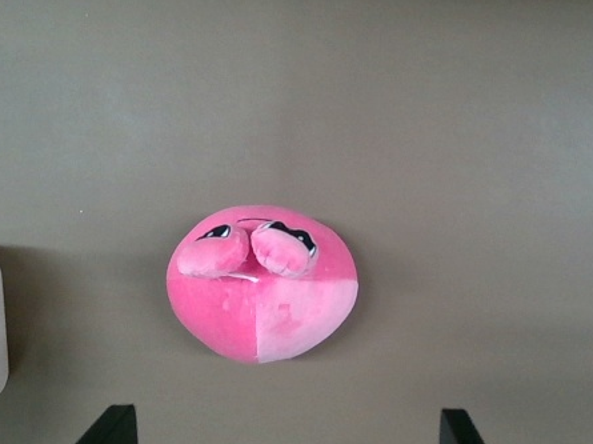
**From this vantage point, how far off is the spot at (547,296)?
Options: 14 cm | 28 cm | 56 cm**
56 cm

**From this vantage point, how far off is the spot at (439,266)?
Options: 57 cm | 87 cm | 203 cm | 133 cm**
57 cm

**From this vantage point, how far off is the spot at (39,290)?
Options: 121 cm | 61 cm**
61 cm

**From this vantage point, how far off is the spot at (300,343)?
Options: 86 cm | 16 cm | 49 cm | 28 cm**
49 cm

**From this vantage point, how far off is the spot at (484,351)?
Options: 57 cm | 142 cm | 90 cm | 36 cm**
57 cm

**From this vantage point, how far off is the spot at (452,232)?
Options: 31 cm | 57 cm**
57 cm

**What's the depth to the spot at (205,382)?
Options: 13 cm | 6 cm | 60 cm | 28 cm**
60 cm

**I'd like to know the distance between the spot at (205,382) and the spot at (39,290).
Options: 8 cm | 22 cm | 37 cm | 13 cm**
22 cm

